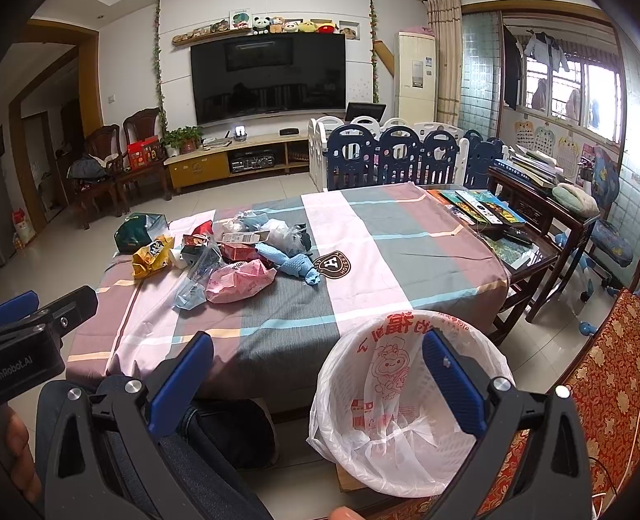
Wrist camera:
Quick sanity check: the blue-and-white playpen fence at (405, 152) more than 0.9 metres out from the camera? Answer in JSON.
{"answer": true}
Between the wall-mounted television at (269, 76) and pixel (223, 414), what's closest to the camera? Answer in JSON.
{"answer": "pixel (223, 414)"}
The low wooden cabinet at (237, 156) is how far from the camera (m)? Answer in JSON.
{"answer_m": 2.22}
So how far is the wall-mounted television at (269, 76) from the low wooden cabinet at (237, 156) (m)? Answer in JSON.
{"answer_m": 0.98}
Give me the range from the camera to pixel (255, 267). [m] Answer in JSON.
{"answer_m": 0.40}
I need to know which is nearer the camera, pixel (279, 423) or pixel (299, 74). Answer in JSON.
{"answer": "pixel (279, 423)"}
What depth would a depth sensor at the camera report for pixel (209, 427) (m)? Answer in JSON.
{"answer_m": 0.30}
